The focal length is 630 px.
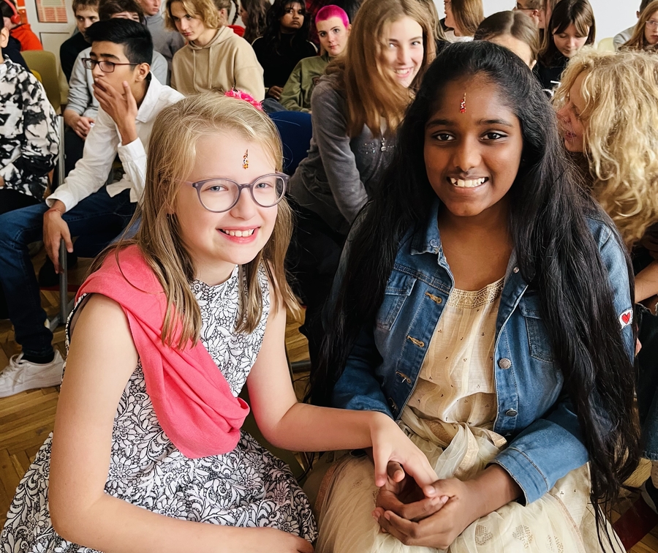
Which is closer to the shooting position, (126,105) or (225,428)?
(225,428)

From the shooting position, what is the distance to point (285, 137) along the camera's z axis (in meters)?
2.04

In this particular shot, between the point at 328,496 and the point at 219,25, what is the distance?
292cm

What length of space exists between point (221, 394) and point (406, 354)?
32 cm

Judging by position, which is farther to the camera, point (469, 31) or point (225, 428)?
point (469, 31)

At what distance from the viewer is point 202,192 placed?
0.88 m

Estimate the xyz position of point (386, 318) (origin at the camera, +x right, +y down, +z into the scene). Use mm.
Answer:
(98, 72, 1084)

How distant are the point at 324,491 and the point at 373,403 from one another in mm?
165

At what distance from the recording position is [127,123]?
1904 mm

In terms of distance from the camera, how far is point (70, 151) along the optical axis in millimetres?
2791

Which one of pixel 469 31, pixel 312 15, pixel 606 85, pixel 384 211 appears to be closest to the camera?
pixel 384 211

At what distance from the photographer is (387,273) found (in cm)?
108

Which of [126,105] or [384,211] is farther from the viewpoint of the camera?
[126,105]

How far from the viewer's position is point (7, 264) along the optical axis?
2.15 m

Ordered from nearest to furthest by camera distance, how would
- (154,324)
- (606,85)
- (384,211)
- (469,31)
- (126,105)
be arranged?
1. (154,324)
2. (384,211)
3. (606,85)
4. (126,105)
5. (469,31)

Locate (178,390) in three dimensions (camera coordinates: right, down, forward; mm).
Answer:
(-217, 164, 908)

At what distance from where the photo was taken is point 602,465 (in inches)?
39.2

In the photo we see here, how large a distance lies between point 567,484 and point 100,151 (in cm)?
183

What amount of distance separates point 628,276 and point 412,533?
0.55 m

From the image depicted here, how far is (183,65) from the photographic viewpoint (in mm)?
3352

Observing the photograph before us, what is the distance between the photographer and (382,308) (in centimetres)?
109

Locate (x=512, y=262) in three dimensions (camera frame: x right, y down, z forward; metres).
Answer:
(0.29, -0.02, 1.00)

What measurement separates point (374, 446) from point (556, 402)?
343mm
